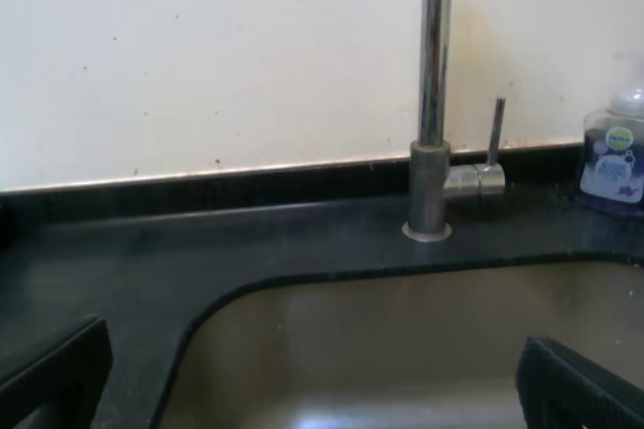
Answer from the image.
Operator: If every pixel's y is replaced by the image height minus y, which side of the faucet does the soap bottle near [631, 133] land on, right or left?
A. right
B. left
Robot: A
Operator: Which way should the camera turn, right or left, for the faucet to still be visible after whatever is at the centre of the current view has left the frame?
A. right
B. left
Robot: A
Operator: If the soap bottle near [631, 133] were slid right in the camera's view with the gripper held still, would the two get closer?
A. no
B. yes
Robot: A
